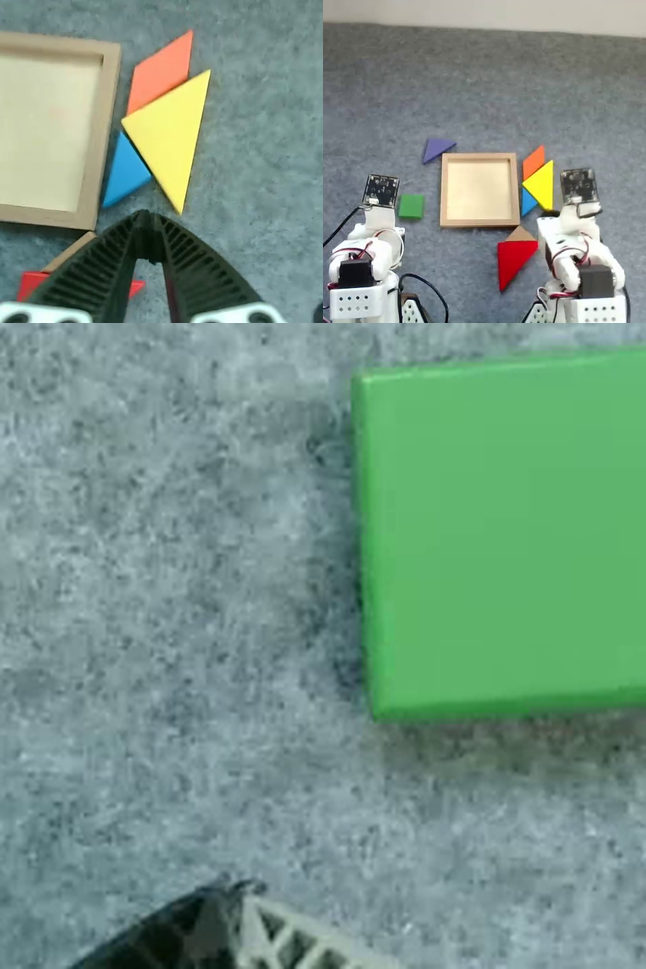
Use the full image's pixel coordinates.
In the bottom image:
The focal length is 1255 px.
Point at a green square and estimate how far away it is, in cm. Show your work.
Position in the image: (541, 527)
Edges: (531, 355), (551, 710)
Span in pixels = sqrt((551 - 531)^2 + (710 - 355)^2) = 356 px
Physical span ≈ 3.5 cm
Distance from the camera = focal length * physical span / span in pixels = 1255 * 3.5 / 356 = 12.3 cm
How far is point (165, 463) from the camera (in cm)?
13.6
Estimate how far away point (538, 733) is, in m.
0.130
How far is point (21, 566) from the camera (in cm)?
13.7
